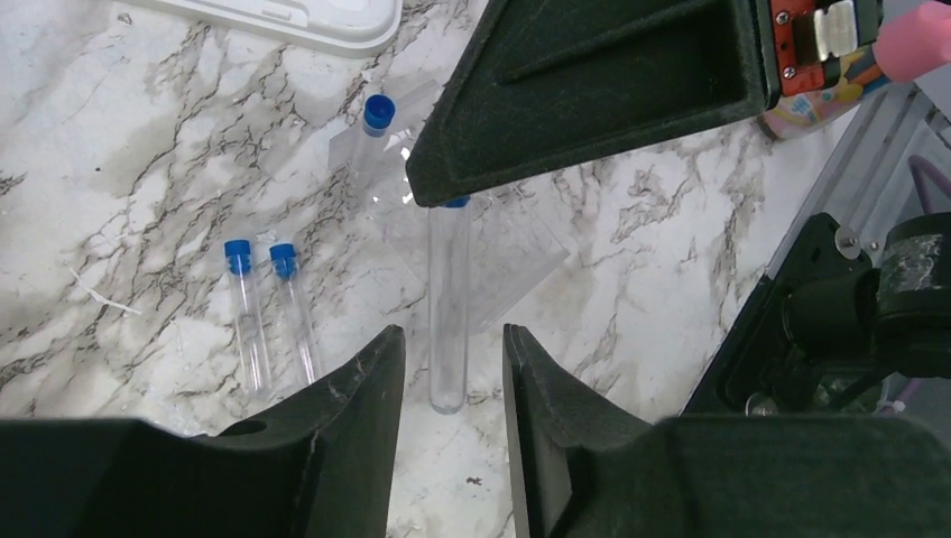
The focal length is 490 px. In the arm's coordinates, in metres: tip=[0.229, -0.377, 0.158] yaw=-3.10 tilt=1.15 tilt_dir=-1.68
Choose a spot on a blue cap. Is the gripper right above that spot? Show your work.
Blue cap: pixel (381, 107)
Going straight down, the gripper lands at: (390, 366)
Offset right in the image ~ -0.021 m
Offset up in the image ~ 0.104 m
Image right, in the arm's axes = (cos(yaw), sin(yaw)) = (cos(-3.10), sin(-3.10)) = (-0.999, -0.042)
Image up, in the arm's axes = (-sin(yaw), cos(yaw)) = (0.042, -0.999)
Move = offset right * image right + offset up * image up = -0.021 * (-0.999, -0.042) + 0.104 * (0.042, -0.999) = (0.025, -0.103) m
New position = tip + move = (0.229, -0.377) + (0.025, -0.103) = (0.254, -0.480) m
Distance to move = sqrt(0.025**2 + (-0.103)**2) = 0.106 m
Lined up (within 0.02 m)? 0.106 >= 0.02, so no
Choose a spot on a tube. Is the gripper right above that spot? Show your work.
Tube: pixel (249, 325)
Going straight down, the gripper lands at: (390, 366)
Offset right in the image ~ -0.076 m
Offset up in the image ~ 0.020 m
Image right, in the arm's axes = (cos(yaw), sin(yaw)) = (cos(-3.10), sin(-3.10)) = (-0.999, -0.042)
Image up, in the arm's axes = (-sin(yaw), cos(yaw)) = (0.042, -0.999)
Move = offset right * image right + offset up * image up = -0.076 * (-0.999, -0.042) + 0.020 * (0.042, -0.999) = (0.077, -0.017) m
New position = tip + move = (0.229, -0.377) + (0.077, -0.017) = (0.306, -0.394) m
Distance to move = sqrt(0.077**2 + (-0.017)**2) = 0.079 m
Lined up (within 0.02 m)? 0.079 >= 0.02, so no
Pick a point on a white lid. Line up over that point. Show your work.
White lid: pixel (341, 27)
Going straight down, the gripper lands at: (390, 366)
Offset right in the image ~ -0.041 m
Offset up in the image ~ 0.199 m
Image right, in the arm's axes = (cos(yaw), sin(yaw)) = (cos(-3.10), sin(-3.10)) = (-0.999, -0.042)
Image up, in the arm's axes = (-sin(yaw), cos(yaw)) = (0.042, -0.999)
Move = offset right * image right + offset up * image up = -0.041 * (-0.999, -0.042) + 0.199 * (0.042, -0.999) = (0.049, -0.197) m
New position = tip + move = (0.229, -0.377) + (0.049, -0.197) = (0.278, -0.574) m
Distance to move = sqrt(0.049**2 + (-0.197)**2) = 0.203 m
Lined up before moving (within 0.02 m)? 0.203 >= 0.02, so no
